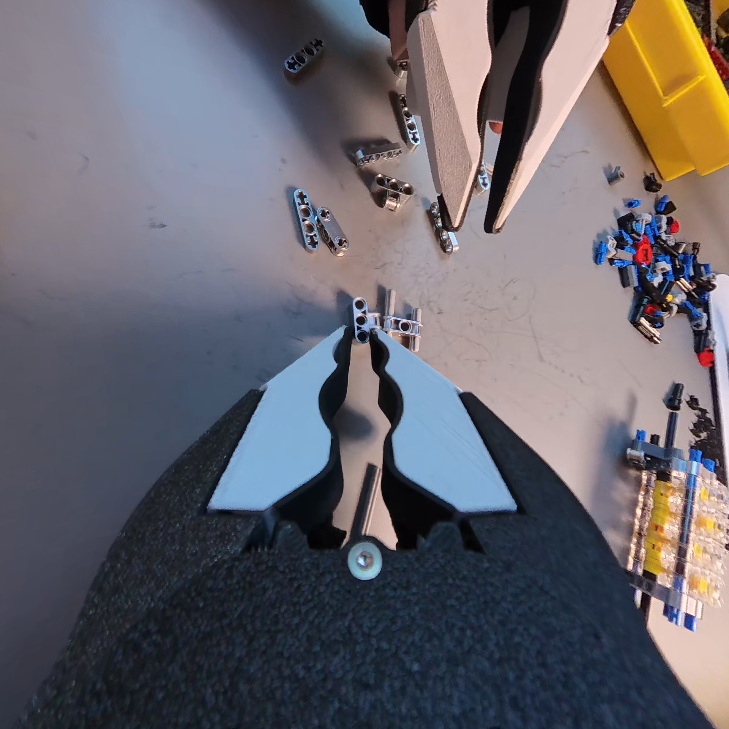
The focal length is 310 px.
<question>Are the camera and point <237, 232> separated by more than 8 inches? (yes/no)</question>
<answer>no</answer>
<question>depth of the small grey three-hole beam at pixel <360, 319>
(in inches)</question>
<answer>6.0 inches</answer>
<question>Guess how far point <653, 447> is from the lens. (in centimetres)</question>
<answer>20.2 centimetres</answer>
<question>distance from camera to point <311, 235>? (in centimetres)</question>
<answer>15.1 centimetres</answer>
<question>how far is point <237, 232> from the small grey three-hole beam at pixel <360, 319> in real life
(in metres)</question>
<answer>0.070 metres</answer>
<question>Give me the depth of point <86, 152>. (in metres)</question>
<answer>0.125 metres</answer>
